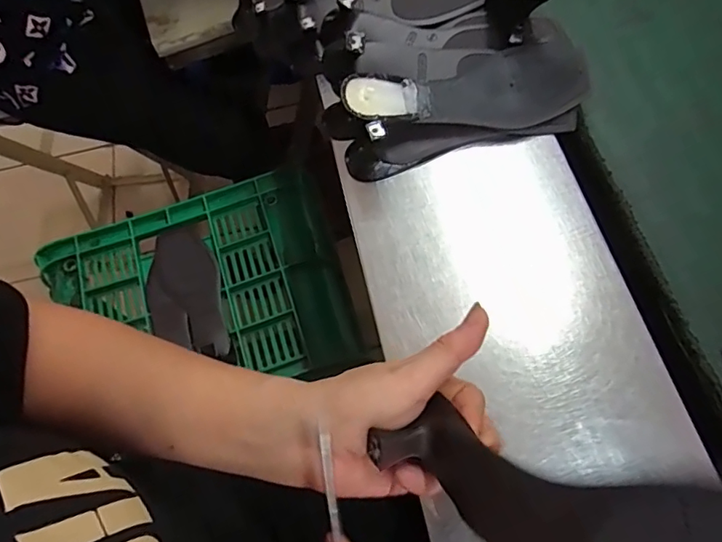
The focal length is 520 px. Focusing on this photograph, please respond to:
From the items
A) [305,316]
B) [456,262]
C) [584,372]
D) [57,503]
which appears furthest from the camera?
[305,316]

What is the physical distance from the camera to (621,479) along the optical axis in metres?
0.20

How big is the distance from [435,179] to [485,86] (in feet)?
0.32

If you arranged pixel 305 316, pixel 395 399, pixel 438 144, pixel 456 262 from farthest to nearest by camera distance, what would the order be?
pixel 305 316, pixel 438 144, pixel 456 262, pixel 395 399

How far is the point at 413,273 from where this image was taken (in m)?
0.43

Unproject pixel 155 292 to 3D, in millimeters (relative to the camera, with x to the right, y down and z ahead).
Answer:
(-277, 30, 702)

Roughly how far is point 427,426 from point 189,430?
0.13 m

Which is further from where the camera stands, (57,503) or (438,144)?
(438,144)

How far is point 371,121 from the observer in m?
0.44

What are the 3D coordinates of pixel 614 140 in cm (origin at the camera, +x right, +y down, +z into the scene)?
(23.6, -12.1, 48.8)

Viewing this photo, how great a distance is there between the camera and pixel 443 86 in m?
0.47

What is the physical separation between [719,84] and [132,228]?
720mm

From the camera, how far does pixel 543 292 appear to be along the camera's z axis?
413 millimetres

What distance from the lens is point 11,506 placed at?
192mm

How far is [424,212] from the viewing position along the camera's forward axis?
0.45m

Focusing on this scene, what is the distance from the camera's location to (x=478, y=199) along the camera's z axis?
44.9 centimetres

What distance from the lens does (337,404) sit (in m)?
0.27

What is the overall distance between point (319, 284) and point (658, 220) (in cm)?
39.1

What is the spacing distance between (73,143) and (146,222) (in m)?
1.01

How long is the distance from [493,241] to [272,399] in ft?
0.77

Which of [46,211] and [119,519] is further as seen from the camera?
[46,211]

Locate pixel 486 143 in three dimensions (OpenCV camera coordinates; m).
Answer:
(0.114, -0.115, 0.473)

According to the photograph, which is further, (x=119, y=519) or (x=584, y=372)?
(x=584, y=372)
